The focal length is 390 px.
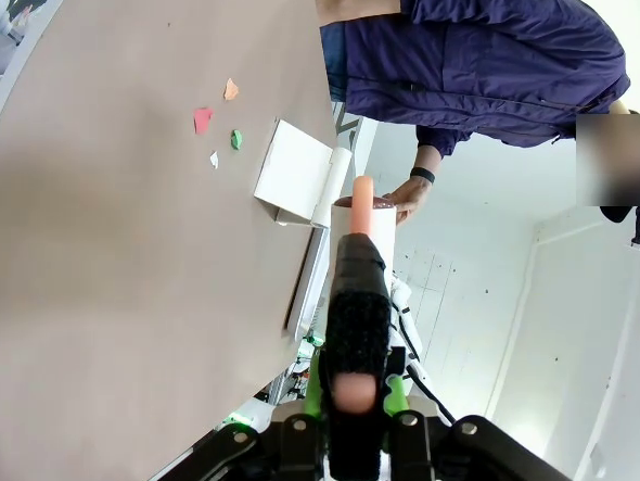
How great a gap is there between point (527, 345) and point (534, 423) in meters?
0.814

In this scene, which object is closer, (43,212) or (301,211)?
(43,212)

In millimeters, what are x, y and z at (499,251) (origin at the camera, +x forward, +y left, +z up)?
(3716, -1821, -104)

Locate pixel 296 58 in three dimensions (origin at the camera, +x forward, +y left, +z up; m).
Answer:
(0.460, 0.030, 0.230)

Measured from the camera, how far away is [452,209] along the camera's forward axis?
12.704ft

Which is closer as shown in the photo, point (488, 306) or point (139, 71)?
point (139, 71)

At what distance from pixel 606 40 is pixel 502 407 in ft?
11.486

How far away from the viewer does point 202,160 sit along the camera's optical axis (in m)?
0.314

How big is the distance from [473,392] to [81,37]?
13.390ft

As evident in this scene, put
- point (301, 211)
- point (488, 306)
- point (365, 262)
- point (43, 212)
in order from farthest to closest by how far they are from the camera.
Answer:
point (488, 306) → point (301, 211) → point (43, 212) → point (365, 262)

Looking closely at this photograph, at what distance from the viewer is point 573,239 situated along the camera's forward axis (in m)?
2.854

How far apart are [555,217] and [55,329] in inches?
154.91

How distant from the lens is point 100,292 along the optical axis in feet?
0.731

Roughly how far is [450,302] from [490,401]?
1105 millimetres

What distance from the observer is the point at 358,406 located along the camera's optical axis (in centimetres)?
10.8

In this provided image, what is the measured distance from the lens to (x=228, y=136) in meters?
0.347

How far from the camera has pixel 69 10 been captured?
0.132 m

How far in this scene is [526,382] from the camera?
2.935 meters

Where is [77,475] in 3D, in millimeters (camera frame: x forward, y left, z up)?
(215, 181, -172)

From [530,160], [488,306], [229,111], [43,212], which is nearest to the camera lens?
[43,212]

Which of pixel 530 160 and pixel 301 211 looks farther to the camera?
pixel 530 160

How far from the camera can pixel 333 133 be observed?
2.714 ft

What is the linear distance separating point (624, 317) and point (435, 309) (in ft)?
6.613
